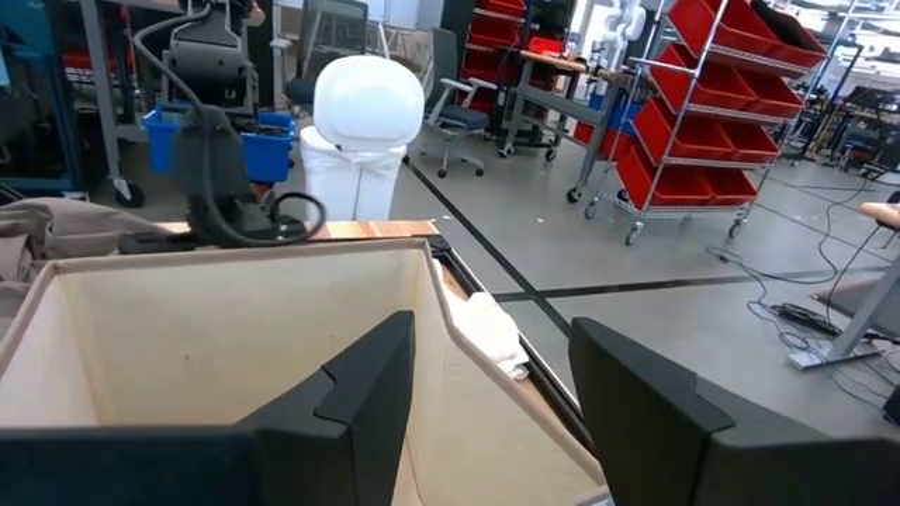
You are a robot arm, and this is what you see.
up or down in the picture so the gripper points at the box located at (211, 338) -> down
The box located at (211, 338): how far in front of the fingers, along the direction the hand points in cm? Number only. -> 21.6
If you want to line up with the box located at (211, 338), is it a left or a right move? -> left
